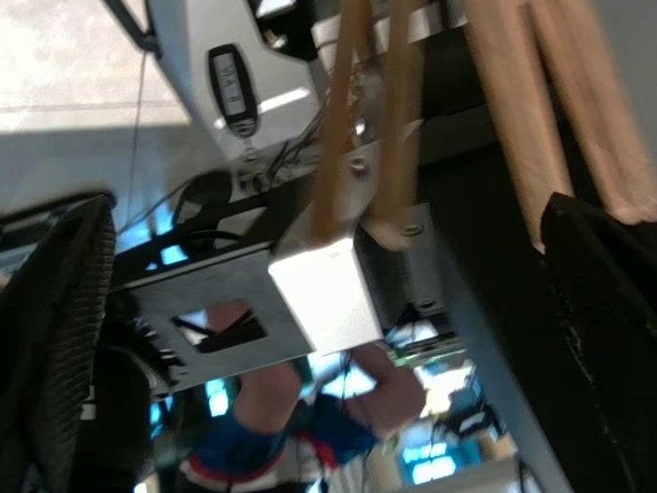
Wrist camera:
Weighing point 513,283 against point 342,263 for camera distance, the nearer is point 513,283.
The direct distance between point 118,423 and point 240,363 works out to 11 centimeters.
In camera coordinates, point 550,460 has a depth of 28 centimeters.
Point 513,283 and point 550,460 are 8 centimeters apart.
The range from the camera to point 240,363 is 45 centimeters.
